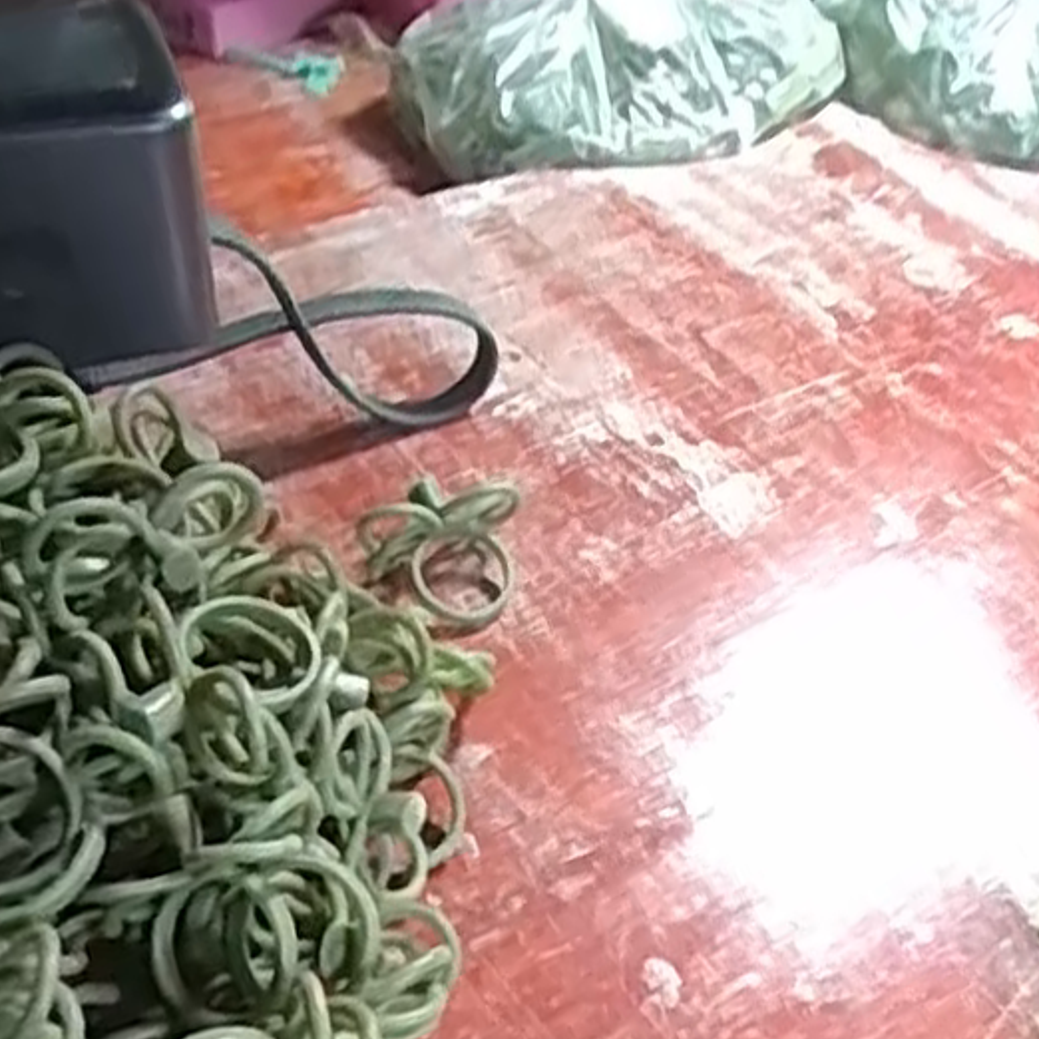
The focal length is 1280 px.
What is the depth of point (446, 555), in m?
0.256
